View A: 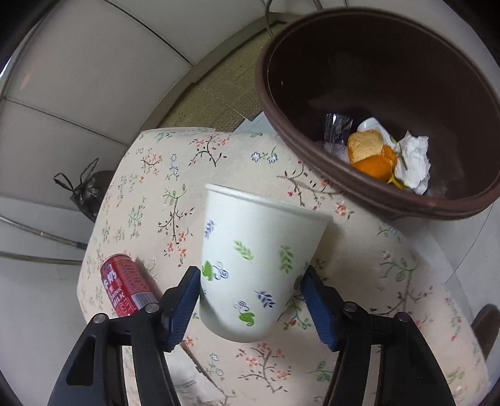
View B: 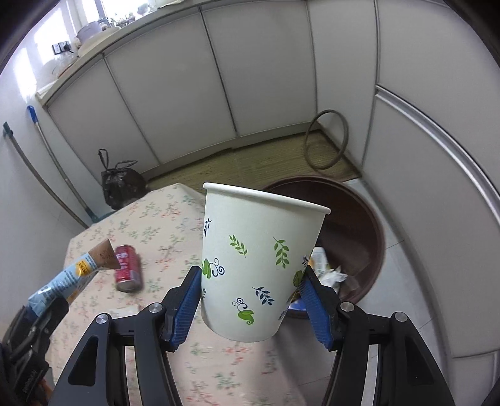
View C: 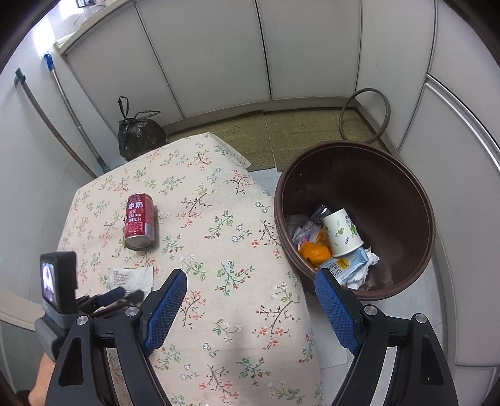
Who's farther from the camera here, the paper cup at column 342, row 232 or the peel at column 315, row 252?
the peel
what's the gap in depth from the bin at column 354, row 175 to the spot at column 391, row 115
roughly 7 in
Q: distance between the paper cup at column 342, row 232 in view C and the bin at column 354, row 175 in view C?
roughly 5 in
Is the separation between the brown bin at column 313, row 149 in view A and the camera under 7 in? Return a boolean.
true
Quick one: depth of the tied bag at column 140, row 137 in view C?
roughly 26 in
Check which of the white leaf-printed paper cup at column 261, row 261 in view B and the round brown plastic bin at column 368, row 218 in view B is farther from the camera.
the round brown plastic bin
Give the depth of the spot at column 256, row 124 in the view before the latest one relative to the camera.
roughly 34 in
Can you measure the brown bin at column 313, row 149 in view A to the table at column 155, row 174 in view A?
roughly 8 in
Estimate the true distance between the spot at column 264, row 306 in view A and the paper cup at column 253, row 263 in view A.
roughly 1 in
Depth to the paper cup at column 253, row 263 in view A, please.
roughly 3 in
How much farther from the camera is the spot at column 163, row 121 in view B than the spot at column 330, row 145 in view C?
17 in
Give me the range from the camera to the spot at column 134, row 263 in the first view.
roughly 8 in
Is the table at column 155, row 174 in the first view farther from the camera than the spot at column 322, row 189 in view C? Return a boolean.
false
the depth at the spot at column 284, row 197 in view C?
roughly 11 in
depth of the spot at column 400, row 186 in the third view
roughly 11 in
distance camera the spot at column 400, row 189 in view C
roughly 11 in
